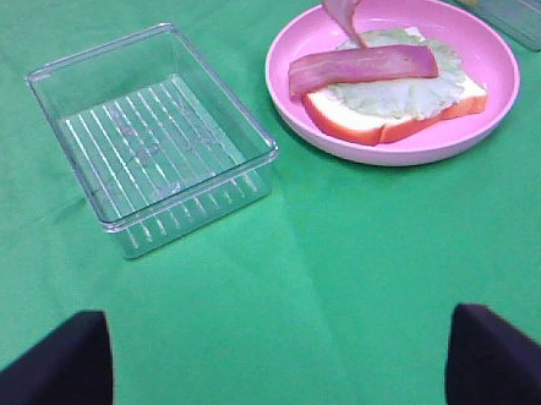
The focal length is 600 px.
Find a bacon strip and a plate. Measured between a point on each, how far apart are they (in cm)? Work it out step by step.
Bacon strip: pixel (394, 61), depth ≈ 51.0 cm
Plate: pixel (310, 33), depth ≈ 56.6 cm
Difference across the image ≈ 7.8 cm
Depth difference = 56.6 - 51.0 = 5.6 cm
Distance = √(difference across the image² + depth difference²) = √(7.8² + 5.6²) = 9.6 cm
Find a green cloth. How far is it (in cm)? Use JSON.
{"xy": [280, 337], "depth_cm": 38.7}
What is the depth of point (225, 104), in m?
0.482
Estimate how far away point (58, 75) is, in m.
0.506
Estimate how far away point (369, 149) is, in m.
0.452
